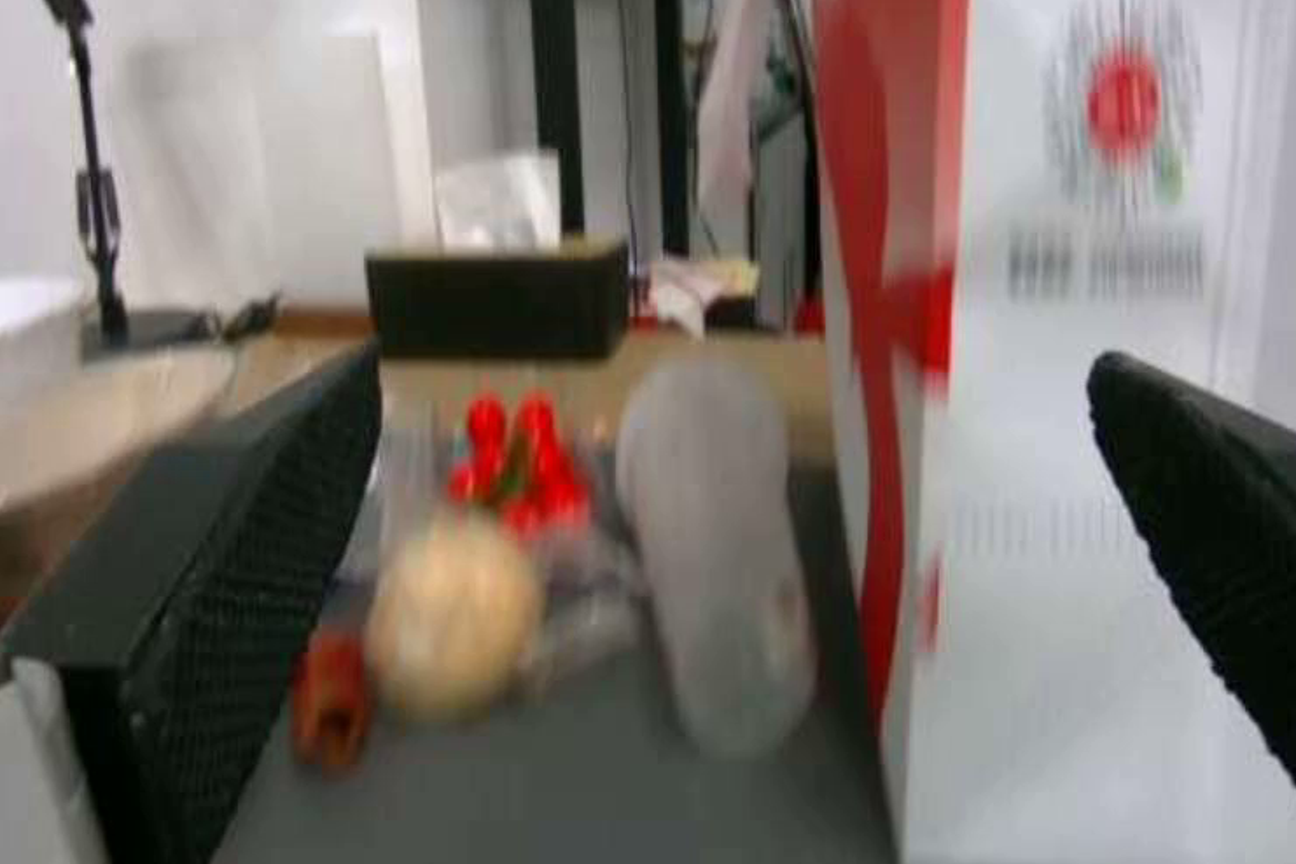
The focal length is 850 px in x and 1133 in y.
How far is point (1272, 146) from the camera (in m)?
0.22
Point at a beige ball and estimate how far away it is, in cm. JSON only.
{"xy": [457, 607], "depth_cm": 36.3}
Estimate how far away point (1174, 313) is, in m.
0.23
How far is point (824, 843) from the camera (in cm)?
30.4
